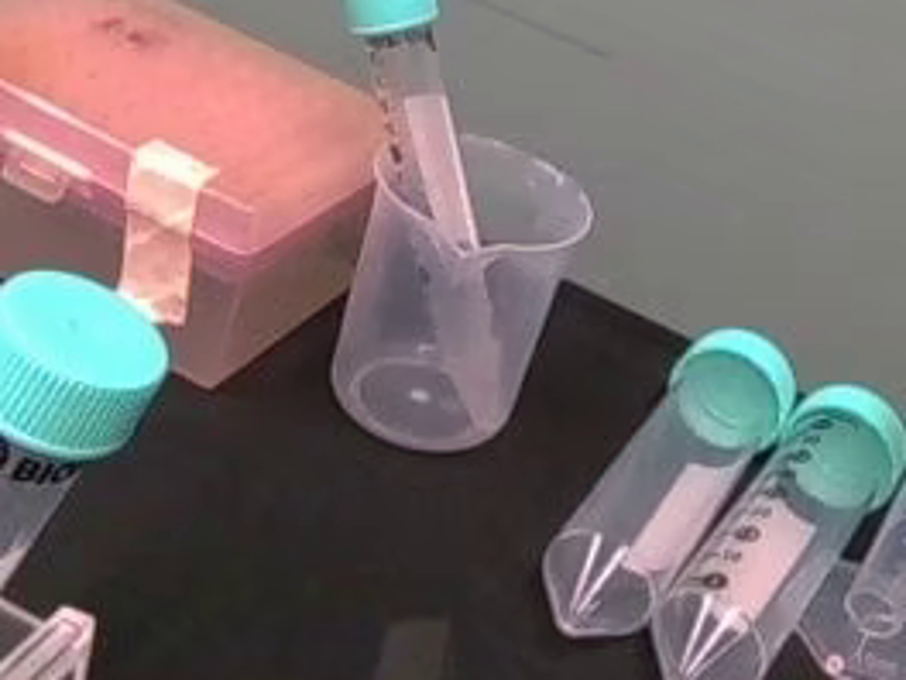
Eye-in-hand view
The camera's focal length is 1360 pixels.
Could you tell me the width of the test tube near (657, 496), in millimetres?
approximately 30 millimetres
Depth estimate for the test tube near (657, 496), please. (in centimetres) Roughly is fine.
approximately 35 centimetres
